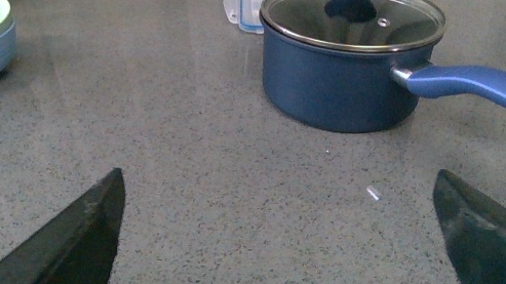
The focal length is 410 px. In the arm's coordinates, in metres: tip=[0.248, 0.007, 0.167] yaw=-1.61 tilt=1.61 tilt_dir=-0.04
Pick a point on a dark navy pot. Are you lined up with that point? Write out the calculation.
Dark navy pot: at (350, 58)
Where the gripper would land if lowered vertically: below the picture
Gap right in the picture ≈ 0.081 m
Gap up in the picture ≈ 0.224 m
Picture right, in the arm's axes = (cos(yaw), sin(yaw)) = (cos(-1.61), sin(-1.61)) = (-0.039, -0.999)
Picture up, in the arm's axes = (-sin(yaw), cos(yaw)) = (0.999, -0.039)
Move = gap right · picture right + gap up · picture up = 0.081 · (-0.039, -0.999) + 0.224 · (0.999, -0.039) = (0.221, -0.090) m
Target = tip + move = (0.248, 0.007) + (0.221, -0.090) = (0.469, -0.083) m
Distance to move = √(0.221² + (-0.090)²) = 0.239 m
Lined up (within 0.02 m)? 0.239 ≥ 0.02, so no
